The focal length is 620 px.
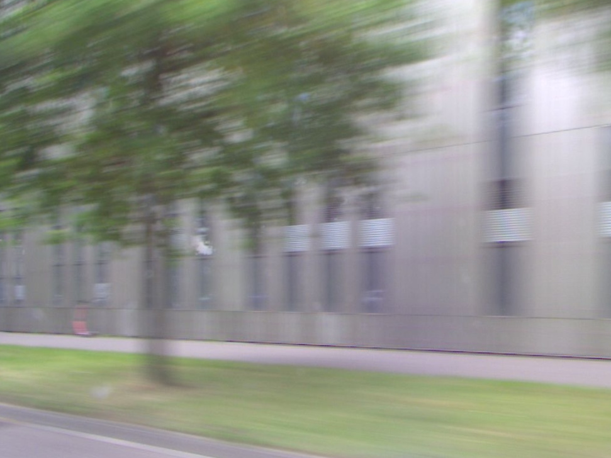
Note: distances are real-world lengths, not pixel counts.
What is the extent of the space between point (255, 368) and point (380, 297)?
431cm

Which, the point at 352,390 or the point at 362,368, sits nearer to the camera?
the point at 352,390

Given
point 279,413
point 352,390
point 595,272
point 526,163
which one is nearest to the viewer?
point 279,413

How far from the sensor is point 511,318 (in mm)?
12572

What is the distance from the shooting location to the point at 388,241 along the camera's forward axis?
48.8 ft

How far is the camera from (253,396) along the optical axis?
332 inches

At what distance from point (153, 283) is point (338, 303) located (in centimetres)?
725

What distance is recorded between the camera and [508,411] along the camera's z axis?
6.91m

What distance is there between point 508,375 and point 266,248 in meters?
8.83

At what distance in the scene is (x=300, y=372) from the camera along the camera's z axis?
1098 centimetres

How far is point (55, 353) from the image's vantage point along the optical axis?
16064 millimetres

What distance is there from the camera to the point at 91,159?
11.9 m

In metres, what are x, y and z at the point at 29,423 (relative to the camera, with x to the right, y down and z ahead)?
(-3.44, 2.38, 8.29)

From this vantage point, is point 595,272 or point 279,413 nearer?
point 279,413

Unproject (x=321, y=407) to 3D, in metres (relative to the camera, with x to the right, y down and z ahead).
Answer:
(0.20, 2.12, 7.54)

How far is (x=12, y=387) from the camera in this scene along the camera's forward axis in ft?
32.1

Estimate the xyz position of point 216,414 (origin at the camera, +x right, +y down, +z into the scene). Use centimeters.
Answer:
(-102, 206, 726)

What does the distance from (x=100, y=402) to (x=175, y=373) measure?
10.7ft

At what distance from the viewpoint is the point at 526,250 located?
12.5 meters

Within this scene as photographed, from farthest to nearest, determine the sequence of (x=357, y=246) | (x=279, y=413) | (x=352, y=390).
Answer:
(x=357, y=246) → (x=352, y=390) → (x=279, y=413)

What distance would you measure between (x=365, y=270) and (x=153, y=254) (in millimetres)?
6916

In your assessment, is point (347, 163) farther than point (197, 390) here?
Yes

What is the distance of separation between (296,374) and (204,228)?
9713 mm
